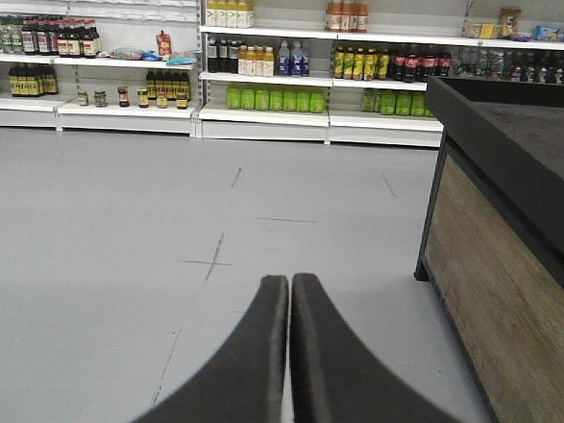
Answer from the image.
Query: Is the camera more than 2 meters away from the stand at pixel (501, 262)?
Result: nope
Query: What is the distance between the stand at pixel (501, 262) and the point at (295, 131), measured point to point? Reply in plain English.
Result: Going straight from the stand at pixel (501, 262) to the point at (295, 131) covers 2.2 meters.
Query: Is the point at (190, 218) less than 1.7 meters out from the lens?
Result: nope
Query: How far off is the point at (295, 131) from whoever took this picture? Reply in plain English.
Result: Measured from the camera, the point at (295, 131) is 3.1 meters away.
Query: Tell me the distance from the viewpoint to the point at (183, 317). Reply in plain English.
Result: The point at (183, 317) is at a depth of 1.6 meters.
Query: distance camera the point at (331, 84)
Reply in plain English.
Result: Measured from the camera, the point at (331, 84) is 3.1 meters away.
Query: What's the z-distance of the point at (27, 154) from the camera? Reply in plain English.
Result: The point at (27, 154) appears at a camera distance of 2.8 meters.
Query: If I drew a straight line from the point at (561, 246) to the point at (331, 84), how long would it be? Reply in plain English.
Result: The segment joining the point at (561, 246) and the point at (331, 84) has a length of 2.5 meters.
